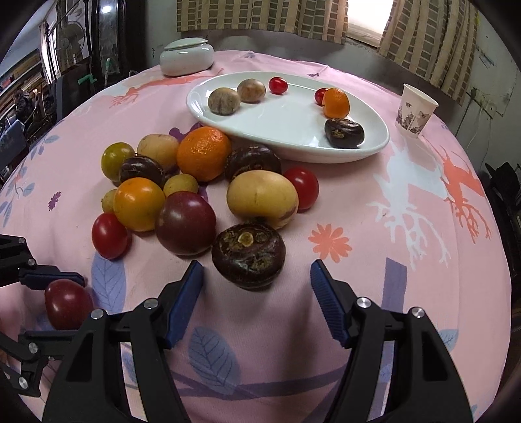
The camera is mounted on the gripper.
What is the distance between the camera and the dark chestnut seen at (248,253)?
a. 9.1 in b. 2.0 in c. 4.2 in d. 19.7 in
c
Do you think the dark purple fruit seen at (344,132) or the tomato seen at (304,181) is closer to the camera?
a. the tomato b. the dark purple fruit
a
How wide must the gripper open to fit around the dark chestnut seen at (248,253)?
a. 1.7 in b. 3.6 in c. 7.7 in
a
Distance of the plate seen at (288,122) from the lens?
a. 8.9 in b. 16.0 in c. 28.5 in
a
